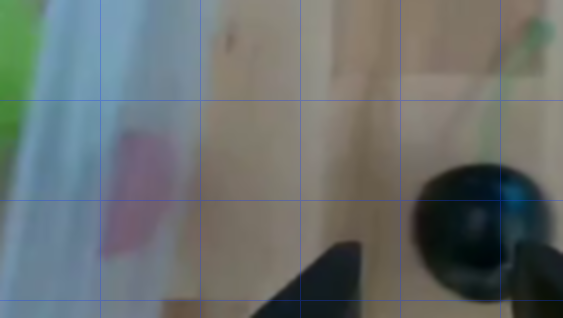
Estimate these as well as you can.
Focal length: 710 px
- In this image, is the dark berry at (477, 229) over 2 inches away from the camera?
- Yep
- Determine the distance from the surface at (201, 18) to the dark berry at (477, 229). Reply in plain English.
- It comes to 3.0 inches.
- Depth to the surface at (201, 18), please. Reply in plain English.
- 6.2 inches, roughly.
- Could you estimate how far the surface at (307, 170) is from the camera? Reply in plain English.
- Close to 5.8 inches.
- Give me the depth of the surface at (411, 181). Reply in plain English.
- Maybe 5.5 inches.
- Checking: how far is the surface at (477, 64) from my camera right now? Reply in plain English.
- Depth: 5.4 inches.
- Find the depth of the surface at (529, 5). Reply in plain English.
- Its depth is about 5.3 inches.
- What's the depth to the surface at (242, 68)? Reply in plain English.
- Around 6.1 inches.
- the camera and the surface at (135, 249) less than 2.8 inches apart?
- Nope
